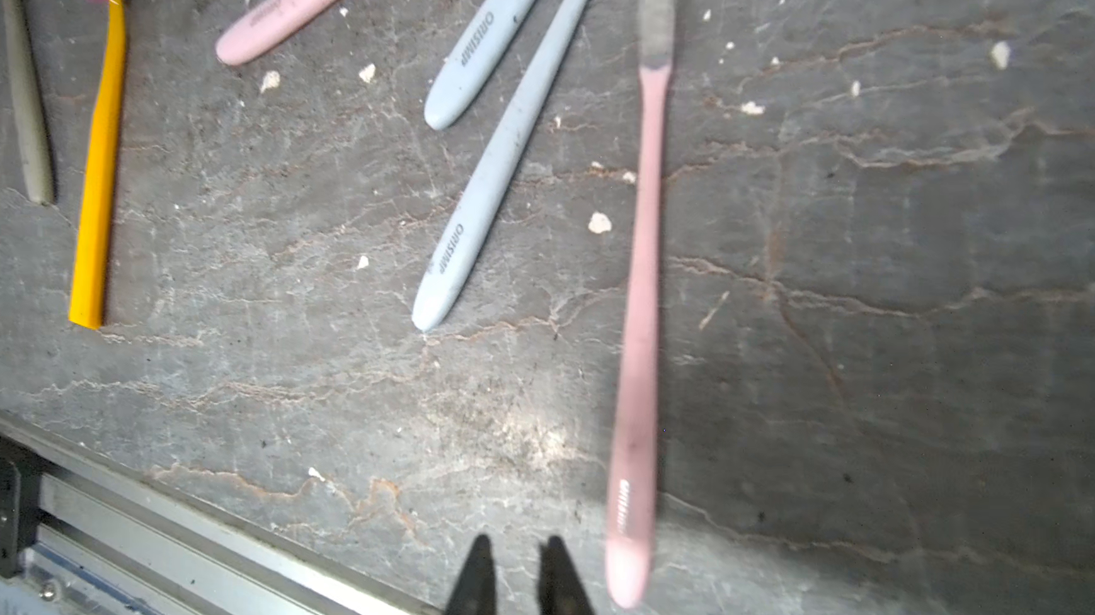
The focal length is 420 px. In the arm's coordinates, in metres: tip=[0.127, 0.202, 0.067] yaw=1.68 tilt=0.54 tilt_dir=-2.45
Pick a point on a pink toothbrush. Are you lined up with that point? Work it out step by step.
Pink toothbrush: pixel (631, 466)
Spot straight below the gripper: (526, 553)
Gap right in the picture ≈ 0.018 m
Gap up in the picture ≈ 0.000 m
Picture right, in the arm's axes = (cos(yaw), sin(yaw)) = (cos(1.68), sin(1.68)) = (-0.109, 0.994)
Picture up, in the arm's axes = (-sin(yaw), cos(yaw)) = (-0.994, -0.109)
Move = gap right * picture right + gap up * picture up = 0.018 * (-0.109, 0.994) + 0.000 * (-0.994, -0.109) = (-0.002, 0.018) m
New position = tip + move = (0.127, 0.202) + (-0.002, 0.018) = (0.125, 0.220) m
Distance to move = sqrt((-0.002)^2 + 0.018^2) = 0.018 m
Lined up (within 0.02 m)? 0.018 < 0.02, so yes
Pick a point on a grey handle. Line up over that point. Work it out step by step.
Grey handle: pixel (22, 78)
Spot straight below the gripper: (526, 553)
Gap right in the picture ≈ -0.311 m
Gap up in the picture ≈ 0.166 m
Picture right, in the arm's axes = (cos(yaw), sin(yaw)) = (cos(1.68), sin(1.68)) = (-0.109, 0.994)
Picture up, in the arm's axes = (-sin(yaw), cos(yaw)) = (-0.994, -0.109)
Move = gap right * picture right + gap up * picture up = -0.311 * (-0.109, 0.994) + 0.166 * (-0.994, -0.109) = (-0.131, -0.327) m
New position = tip + move = (0.127, 0.202) + (-0.131, -0.327) = (-0.004, -0.125) m
Distance to move = sqrt((-0.131)^2 + (-0.327)^2) = 0.352 m
Already lined up (within 0.02 m)? 0.352 >= 0.02, so no
